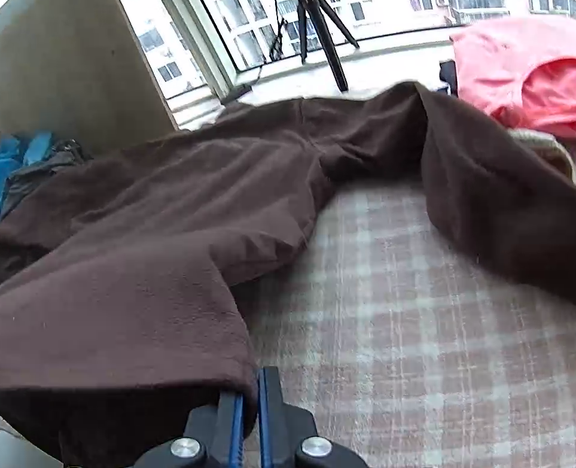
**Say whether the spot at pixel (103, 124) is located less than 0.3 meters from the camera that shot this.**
no

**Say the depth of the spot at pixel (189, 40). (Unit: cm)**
61 centimeters

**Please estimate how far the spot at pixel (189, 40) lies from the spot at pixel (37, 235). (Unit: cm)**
45 centimeters

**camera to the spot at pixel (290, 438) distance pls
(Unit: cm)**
8 centimeters

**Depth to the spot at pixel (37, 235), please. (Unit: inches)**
16 inches

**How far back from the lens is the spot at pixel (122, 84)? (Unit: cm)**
58 centimeters

